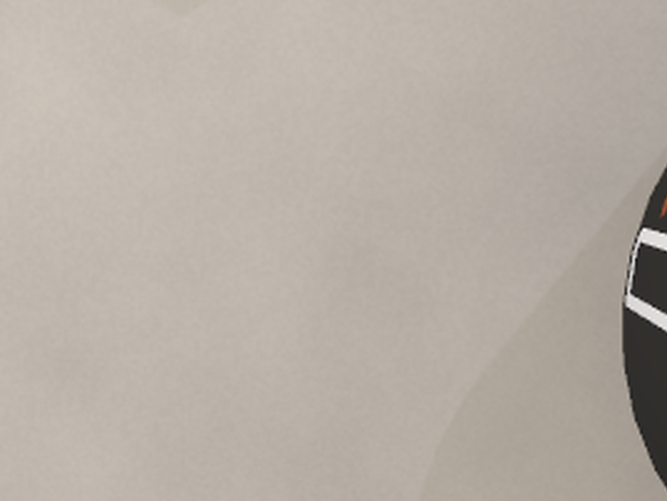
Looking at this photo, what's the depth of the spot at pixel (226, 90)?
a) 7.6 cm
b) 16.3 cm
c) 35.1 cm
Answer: b
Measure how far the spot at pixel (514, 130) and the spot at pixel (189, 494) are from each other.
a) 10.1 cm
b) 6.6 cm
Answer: b
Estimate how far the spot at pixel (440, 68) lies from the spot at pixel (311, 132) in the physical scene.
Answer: 1.9 cm
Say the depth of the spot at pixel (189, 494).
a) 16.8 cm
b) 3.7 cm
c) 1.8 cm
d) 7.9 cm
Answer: a
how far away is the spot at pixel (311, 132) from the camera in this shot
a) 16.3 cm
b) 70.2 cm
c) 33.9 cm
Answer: a
